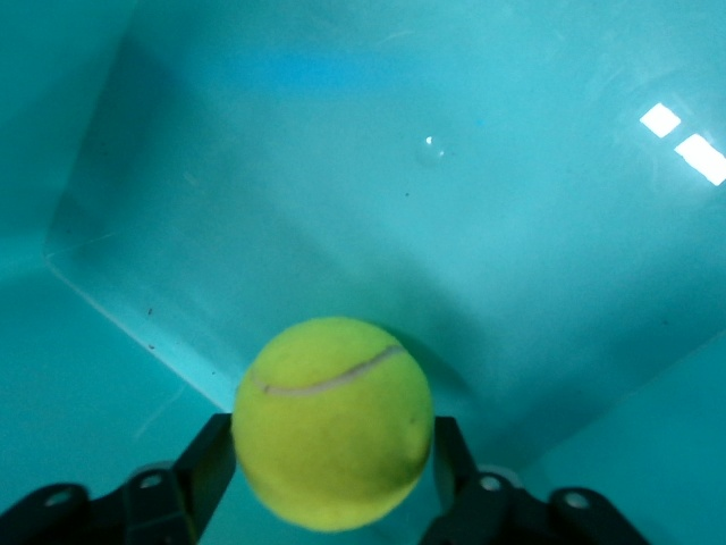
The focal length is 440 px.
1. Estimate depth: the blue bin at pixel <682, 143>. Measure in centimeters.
I'd say 12.4 cm.
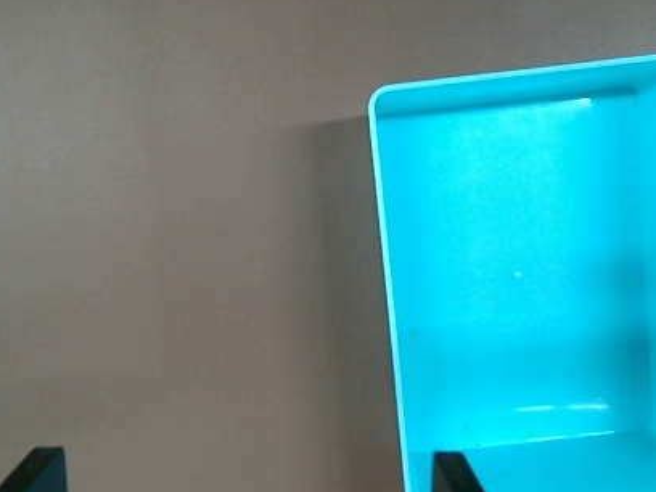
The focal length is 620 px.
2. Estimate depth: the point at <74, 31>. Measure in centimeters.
I'd say 50.5 cm.
